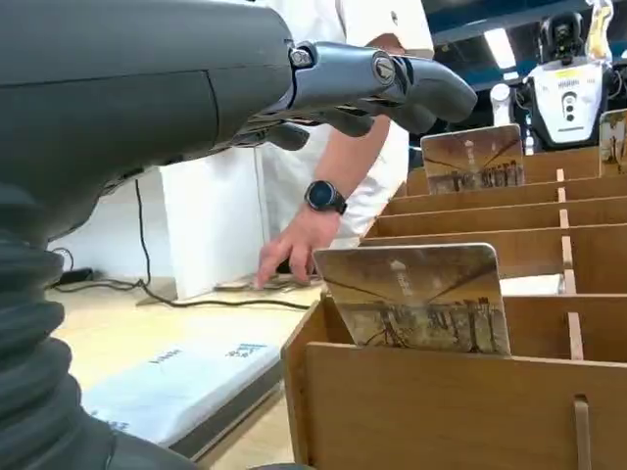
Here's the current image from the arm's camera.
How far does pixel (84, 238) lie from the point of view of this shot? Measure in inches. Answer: Around 39.6 inches
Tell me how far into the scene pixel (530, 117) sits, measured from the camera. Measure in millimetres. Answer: Around 1765 millimetres
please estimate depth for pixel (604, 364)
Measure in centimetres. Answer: Around 10.7 centimetres
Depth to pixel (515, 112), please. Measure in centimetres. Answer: Around 179.9 centimetres
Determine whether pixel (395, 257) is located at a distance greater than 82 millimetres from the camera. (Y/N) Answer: Y
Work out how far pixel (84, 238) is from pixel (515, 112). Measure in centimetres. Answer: Around 172.4 centimetres
